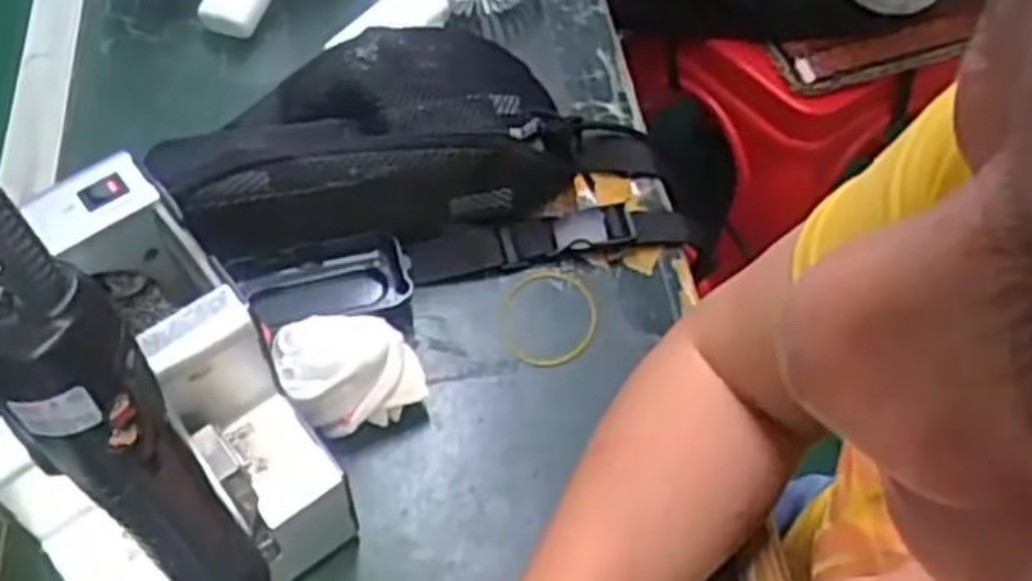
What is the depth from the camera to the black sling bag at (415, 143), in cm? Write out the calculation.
Edge pixels: (174, 201), (642, 132)
Actual size across the view ≈ 29.9 cm
Apparent size = sqrt((642 - 174)^2 + (201 - 132)^2) = 473 px
Focal length ≈ 930 px
Distance = focal length * actual size / apparent size = 930 * 29.9 / 473 = 58.8 cm
